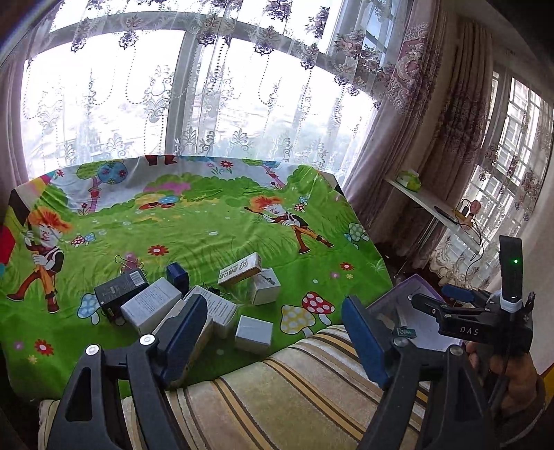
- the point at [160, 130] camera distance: 23.9 in
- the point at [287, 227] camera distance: 21.3 in
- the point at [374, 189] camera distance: 42.3 in
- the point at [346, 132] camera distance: 38.5 in
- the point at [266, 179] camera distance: 28.5 in
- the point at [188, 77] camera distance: 20.4 in
